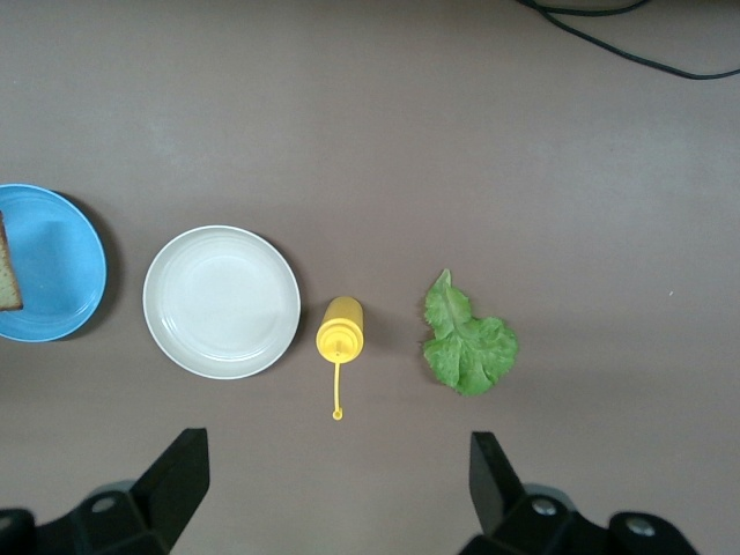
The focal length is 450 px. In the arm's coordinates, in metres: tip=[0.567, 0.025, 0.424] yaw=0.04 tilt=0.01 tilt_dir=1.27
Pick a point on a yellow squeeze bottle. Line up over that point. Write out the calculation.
Yellow squeeze bottle: at (340, 340)
Where the gripper would land: (361, 289)
Gap right in the image: about -0.018 m
Gap up in the image: about -0.031 m
Image right, in the arm's axes = (cos(yaw), sin(yaw)) = (cos(0.04), sin(0.04)) = (0.999, 0.040)
Image up, in the arm's axes = (-sin(yaw), cos(yaw)) = (-0.040, 0.999)
Move = gap right * image right + gap up * image up = -0.018 * (0.999, 0.040) + (-0.031) * (-0.040, 0.999) = (-0.017, -0.032) m
Target = tip + move = (0.567, 0.025) + (-0.017, -0.032) = (0.550, -0.007) m
Length of the move = sqrt((-0.017)^2 + (-0.032)^2) = 0.036 m
Lined up before moving (within 0.02 m)? 0.036 >= 0.02, so no
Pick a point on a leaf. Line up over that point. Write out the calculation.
Leaf: at (471, 352)
Where the gripper would land: (361, 289)
Gap right in the image: about 0.144 m
Gap up in the image: about -0.085 m
Image right, in the arm's axes = (cos(yaw), sin(yaw)) = (cos(0.04), sin(0.04)) = (0.999, 0.040)
Image up, in the arm's axes = (-sin(yaw), cos(yaw)) = (-0.040, 0.999)
Move = gap right * image right + gap up * image up = 0.144 * (0.999, 0.040) + (-0.085) * (-0.040, 0.999) = (0.147, -0.079) m
Target = tip + move = (0.567, 0.025) + (0.147, -0.079) = (0.714, -0.054) m
Length of the move = sqrt(0.147^2 + (-0.079)^2) = 0.167 m
Lined up before moving (within 0.02 m)? 0.167 >= 0.02, so no
